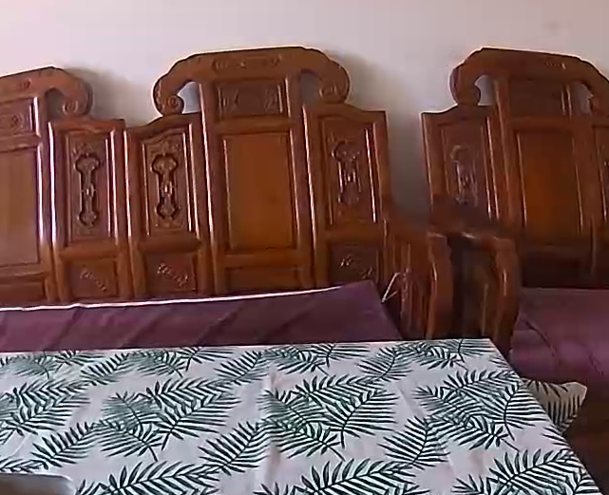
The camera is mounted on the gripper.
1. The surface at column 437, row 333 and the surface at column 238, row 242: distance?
2.3 feet
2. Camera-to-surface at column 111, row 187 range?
5.1 feet
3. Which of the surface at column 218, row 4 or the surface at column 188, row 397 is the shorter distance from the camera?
the surface at column 188, row 397
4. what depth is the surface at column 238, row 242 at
5.1 feet
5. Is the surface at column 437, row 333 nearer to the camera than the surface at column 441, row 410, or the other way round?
the surface at column 441, row 410
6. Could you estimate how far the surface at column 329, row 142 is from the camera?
5.1 feet
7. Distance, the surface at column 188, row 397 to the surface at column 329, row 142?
3.1 feet
